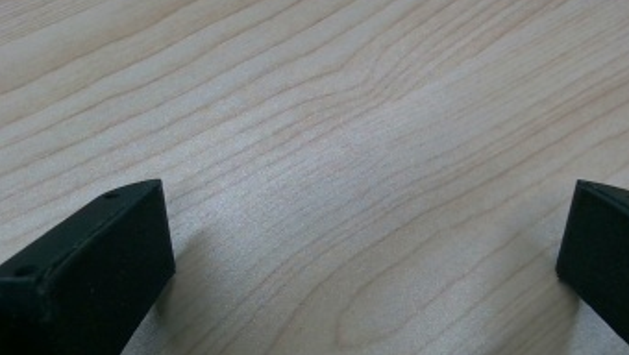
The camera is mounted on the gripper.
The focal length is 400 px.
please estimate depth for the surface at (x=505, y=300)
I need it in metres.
0.09 metres.

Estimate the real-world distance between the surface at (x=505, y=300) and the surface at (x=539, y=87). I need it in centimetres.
6 centimetres.

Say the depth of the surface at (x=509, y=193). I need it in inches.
4 inches.

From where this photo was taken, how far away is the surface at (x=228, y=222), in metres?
0.10 metres.

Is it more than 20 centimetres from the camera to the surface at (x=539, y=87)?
No.

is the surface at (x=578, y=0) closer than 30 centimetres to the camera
Yes.

